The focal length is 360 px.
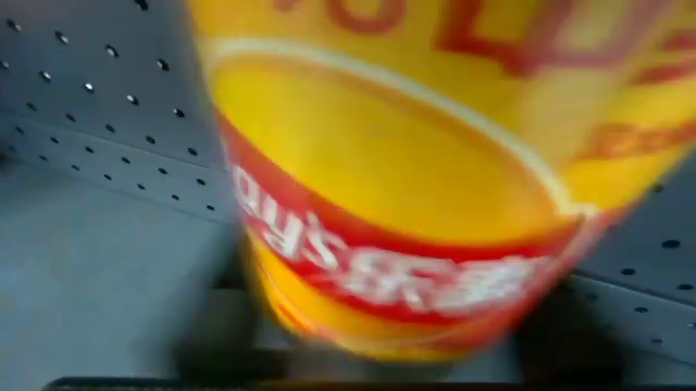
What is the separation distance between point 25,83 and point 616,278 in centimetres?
34.1

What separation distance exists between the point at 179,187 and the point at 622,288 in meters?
0.262

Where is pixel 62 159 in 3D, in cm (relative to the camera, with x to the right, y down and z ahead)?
(-19.9, -2.7, 24.7)

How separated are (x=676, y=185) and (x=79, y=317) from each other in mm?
291

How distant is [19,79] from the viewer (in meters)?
0.204

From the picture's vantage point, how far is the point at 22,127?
234mm

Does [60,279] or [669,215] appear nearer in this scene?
[669,215]

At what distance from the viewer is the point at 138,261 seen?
0.730ft

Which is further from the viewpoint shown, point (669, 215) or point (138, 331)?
point (138, 331)

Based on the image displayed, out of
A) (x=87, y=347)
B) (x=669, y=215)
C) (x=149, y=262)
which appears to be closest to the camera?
(x=669, y=215)

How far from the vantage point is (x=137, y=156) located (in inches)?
8.80

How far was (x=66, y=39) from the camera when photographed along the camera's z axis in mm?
178

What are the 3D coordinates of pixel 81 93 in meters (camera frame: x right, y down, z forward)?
(-0.151, -0.058, 0.200)

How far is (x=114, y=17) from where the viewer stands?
16.2 centimetres

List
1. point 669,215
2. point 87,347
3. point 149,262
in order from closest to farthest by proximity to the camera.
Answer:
point 669,215, point 87,347, point 149,262

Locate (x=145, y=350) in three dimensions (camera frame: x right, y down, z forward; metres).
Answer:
(-0.109, 0.081, 0.190)

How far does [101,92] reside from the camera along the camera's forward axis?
195 mm

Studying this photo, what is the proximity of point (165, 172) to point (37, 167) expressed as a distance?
0.117m

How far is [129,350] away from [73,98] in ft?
0.473

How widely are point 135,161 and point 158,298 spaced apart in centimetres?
8.7

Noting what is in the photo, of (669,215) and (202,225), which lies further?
(202,225)

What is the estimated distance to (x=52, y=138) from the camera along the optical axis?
0.235 meters

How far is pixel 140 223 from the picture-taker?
9.47 inches
